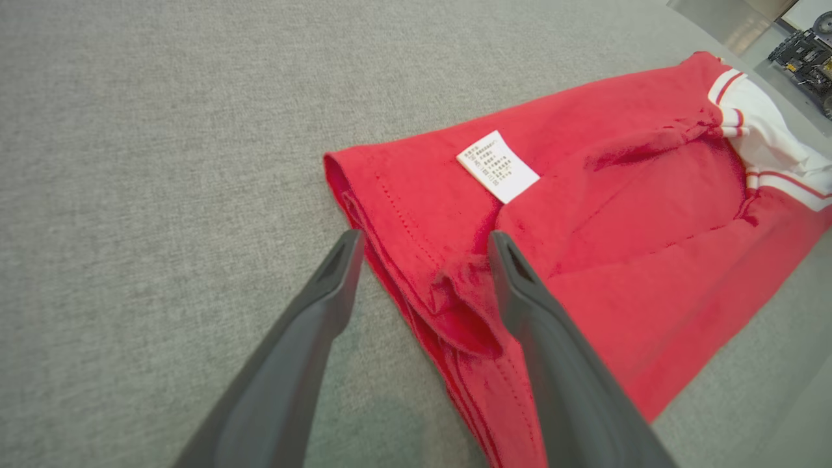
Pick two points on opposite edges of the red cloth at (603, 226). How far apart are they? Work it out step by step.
Actual span ≈ 17.6 cm
Endpoints: (546, 96), (676, 394)
Span in the image = √((676 − 546)² + (394 − 96)²) = 325 px
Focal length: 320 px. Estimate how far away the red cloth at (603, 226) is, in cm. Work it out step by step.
Distance from the camera = focal length × actual span / span in the image = 320 × 17.6 / 325 = 17.3 cm
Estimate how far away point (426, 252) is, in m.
0.13
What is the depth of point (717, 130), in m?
0.24
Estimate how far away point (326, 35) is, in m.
0.19
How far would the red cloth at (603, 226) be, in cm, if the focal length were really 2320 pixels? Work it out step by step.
Distance from the camera = focal length × actual span / span in the image = 2320 × 17.6 / 325 = 125.6 cm
